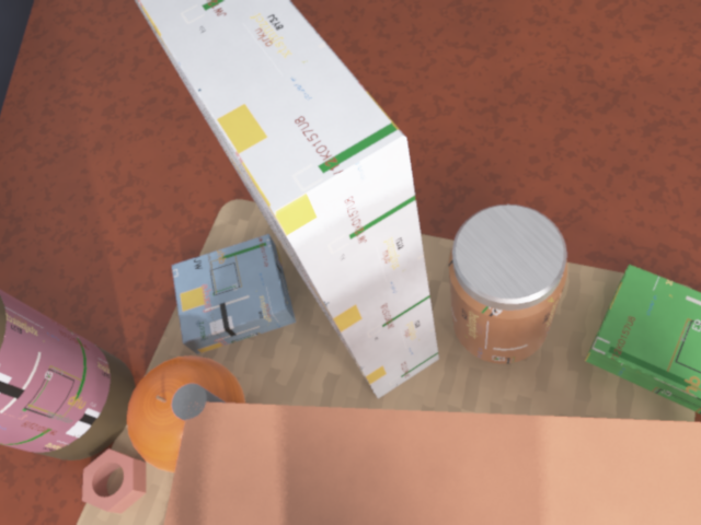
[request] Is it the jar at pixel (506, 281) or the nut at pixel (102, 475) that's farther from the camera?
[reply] The nut.
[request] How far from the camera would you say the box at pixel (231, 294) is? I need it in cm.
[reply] 48.9 cm.
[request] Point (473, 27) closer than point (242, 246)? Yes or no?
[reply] No.
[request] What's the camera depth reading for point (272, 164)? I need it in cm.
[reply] 22.6 cm.
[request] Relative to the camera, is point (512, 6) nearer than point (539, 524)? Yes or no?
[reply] No.
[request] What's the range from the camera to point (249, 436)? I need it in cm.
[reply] 25.7 cm.
